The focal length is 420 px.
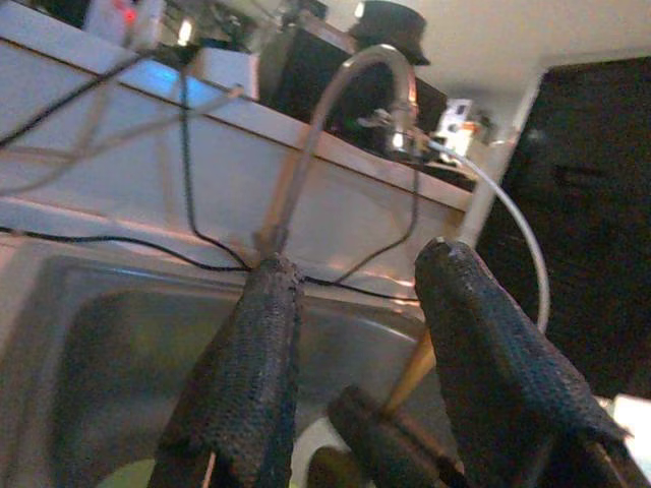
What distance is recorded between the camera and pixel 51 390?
0.866ft

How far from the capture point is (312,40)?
0.60 meters

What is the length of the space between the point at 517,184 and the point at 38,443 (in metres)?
0.64

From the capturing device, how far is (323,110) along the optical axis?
533 millimetres

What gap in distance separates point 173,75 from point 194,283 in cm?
24.6

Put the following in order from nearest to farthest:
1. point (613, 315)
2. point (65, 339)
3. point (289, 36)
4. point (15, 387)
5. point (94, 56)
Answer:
point (15, 387)
point (65, 339)
point (94, 56)
point (613, 315)
point (289, 36)

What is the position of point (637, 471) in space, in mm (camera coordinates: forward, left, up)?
(53, -40, -29)

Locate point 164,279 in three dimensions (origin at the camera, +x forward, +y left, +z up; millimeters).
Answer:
(489, 195, -38)

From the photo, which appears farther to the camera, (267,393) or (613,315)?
(613,315)

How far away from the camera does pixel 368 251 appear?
28.41 inches

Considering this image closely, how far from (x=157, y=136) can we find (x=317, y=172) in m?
0.23

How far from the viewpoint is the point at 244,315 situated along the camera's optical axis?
0.07m

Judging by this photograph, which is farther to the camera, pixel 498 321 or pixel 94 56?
pixel 94 56

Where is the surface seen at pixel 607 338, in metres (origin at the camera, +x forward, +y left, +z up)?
(0.499, -0.347, -0.112)

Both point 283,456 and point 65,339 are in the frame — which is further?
point 65,339

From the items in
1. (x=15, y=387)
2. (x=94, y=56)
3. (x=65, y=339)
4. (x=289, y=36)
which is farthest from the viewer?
(x=289, y=36)

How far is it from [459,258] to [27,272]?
44.0cm

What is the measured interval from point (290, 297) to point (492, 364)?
0.04 m

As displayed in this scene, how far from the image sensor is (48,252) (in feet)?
1.44

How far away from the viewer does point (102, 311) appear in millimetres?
410

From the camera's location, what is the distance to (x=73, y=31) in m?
0.40

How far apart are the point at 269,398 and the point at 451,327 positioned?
0.04 m

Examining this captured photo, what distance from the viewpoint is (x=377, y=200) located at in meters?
0.70
